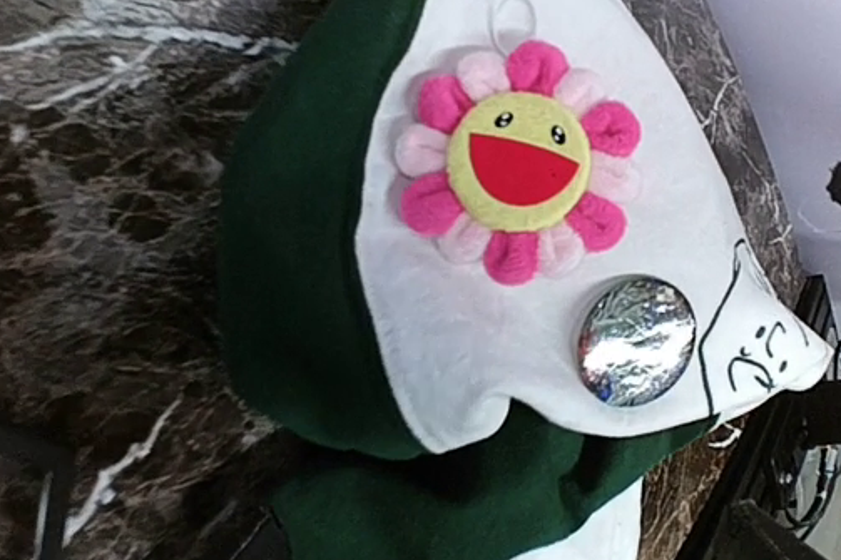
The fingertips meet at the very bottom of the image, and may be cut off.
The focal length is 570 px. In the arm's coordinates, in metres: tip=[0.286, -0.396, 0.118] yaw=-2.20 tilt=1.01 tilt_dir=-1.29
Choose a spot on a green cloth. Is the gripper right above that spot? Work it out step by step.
Green cloth: at (390, 522)
Where the gripper would land: (310, 506)
Offset right in the image ~ 0.020 m
Offset up in the image ~ -0.005 m
Image right, in the arm's axes = (cos(yaw), sin(yaw)) = (cos(-2.20), sin(-2.20)) = (-0.589, -0.808)
Image up, in the arm's axes = (-sin(yaw), cos(yaw)) = (0.808, -0.589)
Move = offset right * image right + offset up * image up = 0.020 * (-0.589, -0.808) + (-0.005) * (0.808, -0.589) = (-0.016, -0.013) m
Target = tip + move = (0.286, -0.396) + (-0.016, -0.013) = (0.270, -0.409) m
Distance to move = sqrt((-0.016)**2 + (-0.013)**2) = 0.021 m
Lined up (within 0.02 m)? 0.021 >= 0.02, so no
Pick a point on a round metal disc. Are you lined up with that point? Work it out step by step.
Round metal disc: at (639, 333)
Where the gripper would land: (310, 506)
Offset right in the image ~ 0.082 m
Offset up in the image ~ 0.050 m
Image right, in the arm's axes = (cos(yaw), sin(yaw)) = (cos(-2.20), sin(-2.20)) = (-0.589, -0.808)
Image up, in the arm's axes = (-sin(yaw), cos(yaw)) = (0.808, -0.589)
Move = offset right * image right + offset up * image up = 0.082 * (-0.589, -0.808) + 0.050 * (0.808, -0.589) = (-0.008, -0.096) m
Target = tip + move = (0.286, -0.396) + (-0.008, -0.096) = (0.278, -0.492) m
Distance to move = sqrt((-0.008)**2 + (-0.096)**2) = 0.096 m
Lined up (within 0.02 m)? 0.096 >= 0.02, so no
